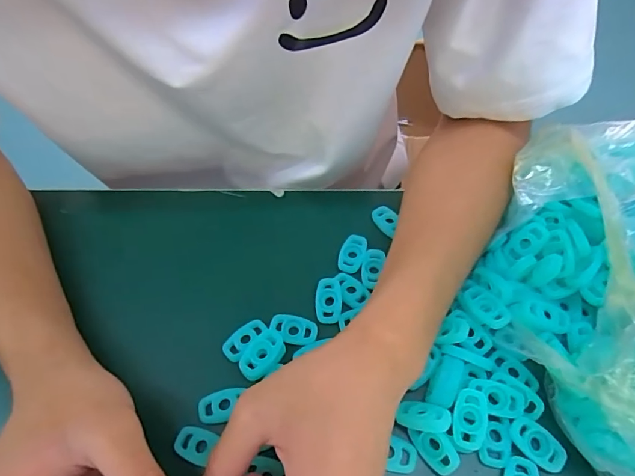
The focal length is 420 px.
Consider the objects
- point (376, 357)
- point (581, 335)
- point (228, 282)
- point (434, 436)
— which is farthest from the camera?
point (228, 282)

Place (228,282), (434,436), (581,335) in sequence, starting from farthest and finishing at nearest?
(228,282) → (581,335) → (434,436)

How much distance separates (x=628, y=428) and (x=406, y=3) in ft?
0.803

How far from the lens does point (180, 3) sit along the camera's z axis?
0.759 feet

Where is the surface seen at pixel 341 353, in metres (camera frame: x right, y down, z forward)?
(0.012, 0.059, 0.217)

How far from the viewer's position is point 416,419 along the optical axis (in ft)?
0.810

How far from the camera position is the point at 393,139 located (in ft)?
1.367

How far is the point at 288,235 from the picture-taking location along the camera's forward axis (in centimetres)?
39.4

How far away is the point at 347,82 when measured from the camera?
0.279 meters

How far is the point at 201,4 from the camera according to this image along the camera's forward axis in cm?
23.2

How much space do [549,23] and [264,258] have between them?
0.273m

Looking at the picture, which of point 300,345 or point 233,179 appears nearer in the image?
point 300,345

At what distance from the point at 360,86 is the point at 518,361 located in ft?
0.671

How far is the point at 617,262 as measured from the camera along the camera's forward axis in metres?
0.213

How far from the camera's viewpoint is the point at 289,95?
286 mm

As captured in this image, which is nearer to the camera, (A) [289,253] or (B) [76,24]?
(B) [76,24]

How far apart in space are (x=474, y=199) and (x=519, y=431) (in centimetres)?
14.3

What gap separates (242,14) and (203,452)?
24.9 centimetres

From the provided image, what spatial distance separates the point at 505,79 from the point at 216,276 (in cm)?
27.5

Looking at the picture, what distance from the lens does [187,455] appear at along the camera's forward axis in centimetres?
24.5

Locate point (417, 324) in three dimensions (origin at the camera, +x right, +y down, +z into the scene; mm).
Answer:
(55, 48, 234)

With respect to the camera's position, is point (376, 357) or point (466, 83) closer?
point (376, 357)

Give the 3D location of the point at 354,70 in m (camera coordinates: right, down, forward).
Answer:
(0.024, -0.107, 0.271)
